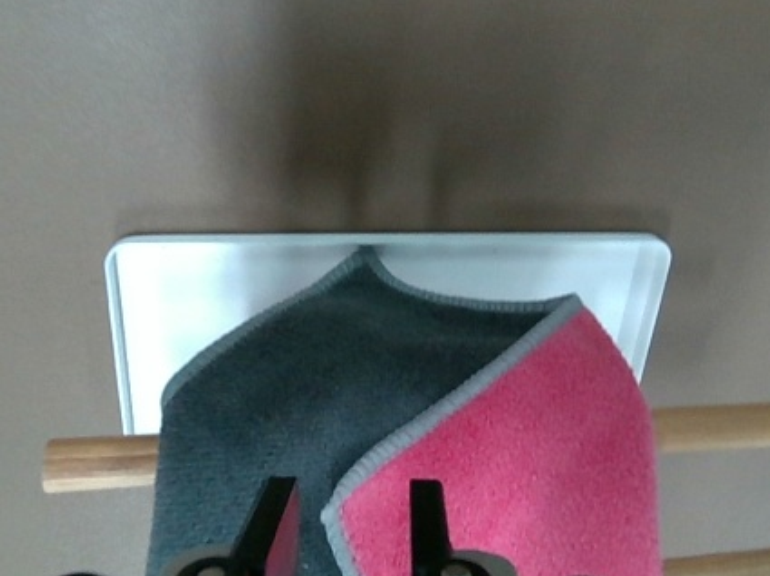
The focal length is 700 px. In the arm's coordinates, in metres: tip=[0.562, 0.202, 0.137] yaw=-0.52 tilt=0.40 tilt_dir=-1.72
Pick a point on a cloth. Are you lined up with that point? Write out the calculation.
Cloth: at (430, 428)
Where the gripper would land: (335, 390)
Error right in the picture ~ 0.025 m
Error up in the picture ~ -0.005 m
Picture right, in the arm's axes = (cos(yaw), sin(yaw)) = (cos(-0.52), sin(-0.52)) = (0.868, -0.497)
Picture up, in the arm's axes = (-sin(yaw), cos(yaw)) = (0.497, 0.868)
Move = error right * picture right + error up * picture up = 0.025 * (0.868, -0.497) + (-0.005) * (0.497, 0.868) = (0.019, -0.017) m
Goal = tip + move = (0.562, 0.202) + (0.019, -0.017) = (0.581, 0.185) m
Length of the move = sqrt(0.019**2 + (-0.017)**2) = 0.025 m
Lined up (within 0.02 m)? 0.025 >= 0.02, so no
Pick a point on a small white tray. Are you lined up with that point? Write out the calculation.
Small white tray: at (203, 294)
Where the gripper would land: (335, 390)
Error right in the picture ~ -0.048 m
Error up in the picture ~ -0.016 m, ignoring height (the point only appears above the landing spot because of the viewpoint)
Picture right, in the arm's axes = (cos(yaw), sin(yaw)) = (cos(-0.52), sin(-0.52)) = (0.868, -0.497)
Picture up, in the arm's axes = (-sin(yaw), cos(yaw)) = (0.497, 0.868)
Move = error right * picture right + error up * picture up = -0.048 * (0.868, -0.497) + (-0.016) * (0.497, 0.868) = (-0.050, 0.010) m
Goal = tip + move = (0.562, 0.202) + (-0.050, 0.010) = (0.512, 0.212) m
Length of the move = sqrt((-0.050)**2 + 0.010**2) = 0.051 m
Lined up (within 0.02 m)? 0.051 >= 0.02, so no
